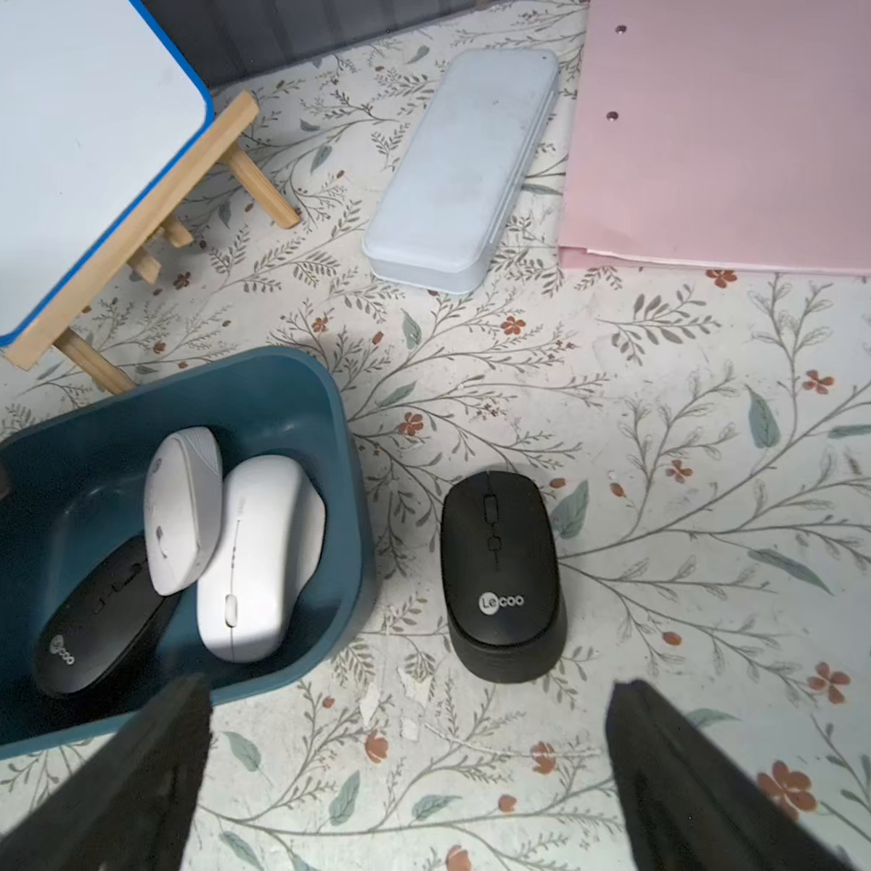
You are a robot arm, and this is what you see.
Is the pale grey-white mouse at 182,512 leftward or rightward of the gripper? Use a full sentence. Answer: In this image, the pale grey-white mouse at 182,512 sits on the gripper's left.
Sideways adjustment for the glossy white mouse at 257,557 in metres? Use a full sentence. Answer: Relative to the jaws, the side-to-side position of the glossy white mouse at 257,557 is 0.087 m to the left.
In the direction the fingers point, how far is the matte black mouse at 99,618 ahead of the jaws in metres? Use a full sentence. Answer: The approach depth from the fingertips to the matte black mouse at 99,618 is about 0.140 m.
If we only count the gripper's forward direction, how far is the pale grey-white mouse at 182,512 from the fingertips in metres? Use a full sentence. Answer: Projected onto the approach axis, the distance from the fingertips to the pale grey-white mouse at 182,512 comes to 0.154 m.
How much approach distance remains between the fingertips and the glossy white mouse at 257,557 in metres? Use a full sentence. Answer: The approach-axis offset between the TCP and the glossy white mouse at 257,557 is 0.146 m.
Would you say the matte black mouse at 99,618 is left or right of the gripper? Use a full sentence. Answer: To line up with the matte black mouse at 99,618, the gripper must shift left.
